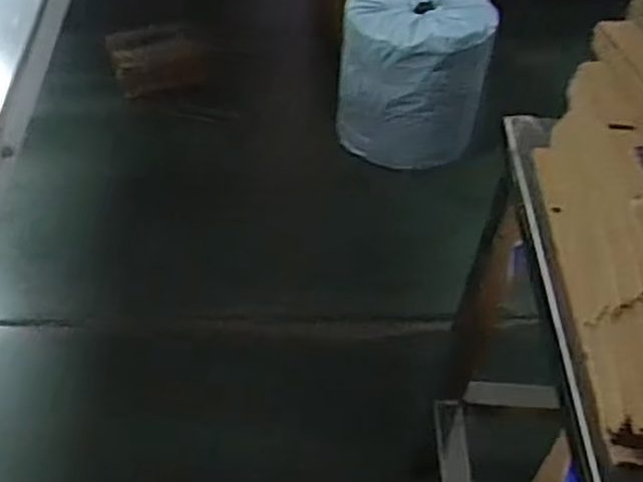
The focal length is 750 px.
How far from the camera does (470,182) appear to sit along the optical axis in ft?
6.457

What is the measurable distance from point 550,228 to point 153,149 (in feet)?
5.832

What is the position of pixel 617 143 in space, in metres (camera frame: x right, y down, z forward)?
(0.214, -0.071, 0.557)

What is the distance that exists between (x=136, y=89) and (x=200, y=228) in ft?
1.524

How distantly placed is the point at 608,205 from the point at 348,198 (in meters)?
1.517

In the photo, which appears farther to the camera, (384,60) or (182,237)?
(182,237)

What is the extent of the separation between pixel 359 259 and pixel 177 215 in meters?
0.606

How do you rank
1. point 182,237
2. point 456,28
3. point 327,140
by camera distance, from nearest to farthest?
1. point 456,28
2. point 327,140
3. point 182,237

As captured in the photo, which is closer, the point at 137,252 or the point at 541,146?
the point at 541,146

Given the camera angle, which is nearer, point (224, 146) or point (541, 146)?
point (541, 146)

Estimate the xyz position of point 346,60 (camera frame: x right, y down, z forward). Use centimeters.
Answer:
(5.8, -42.4, 174.7)

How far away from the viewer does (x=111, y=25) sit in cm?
223.7

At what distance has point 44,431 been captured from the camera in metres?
1.464

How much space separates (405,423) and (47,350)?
0.749 metres

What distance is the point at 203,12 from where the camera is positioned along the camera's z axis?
88.51 inches

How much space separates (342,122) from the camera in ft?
6.110

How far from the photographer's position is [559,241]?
66.0cm

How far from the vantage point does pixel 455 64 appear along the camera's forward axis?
5.397ft

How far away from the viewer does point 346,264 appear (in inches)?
82.79

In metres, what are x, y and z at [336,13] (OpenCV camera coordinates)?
(0.038, -0.580, 1.894)

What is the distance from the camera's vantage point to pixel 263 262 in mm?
2191

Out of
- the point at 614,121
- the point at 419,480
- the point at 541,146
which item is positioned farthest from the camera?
the point at 419,480

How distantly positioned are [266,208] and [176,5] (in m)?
0.695
